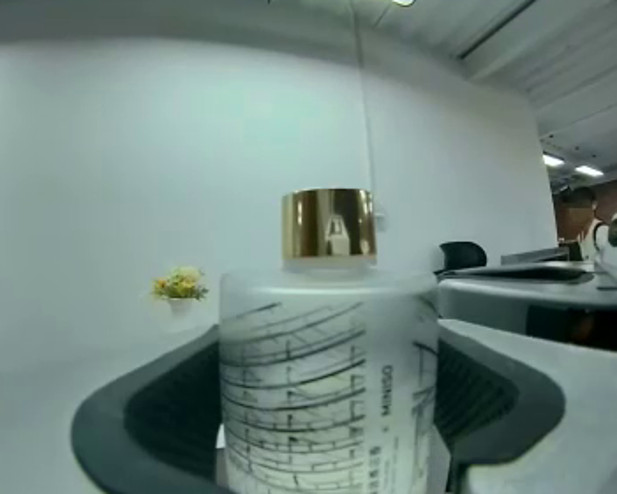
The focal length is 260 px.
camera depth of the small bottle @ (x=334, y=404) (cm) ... 6
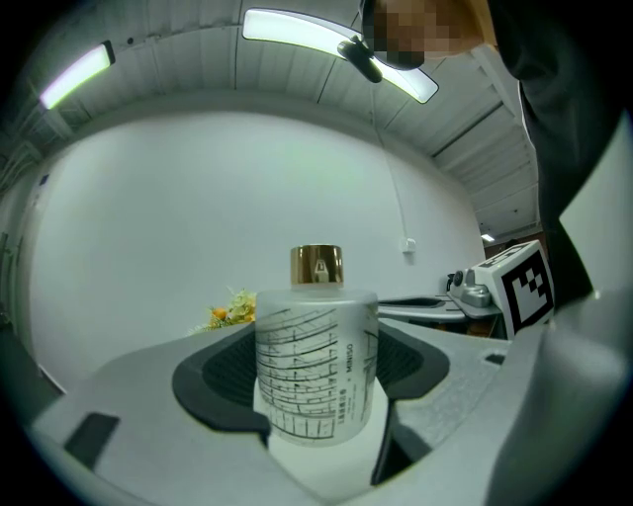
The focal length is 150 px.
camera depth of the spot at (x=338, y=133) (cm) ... 87
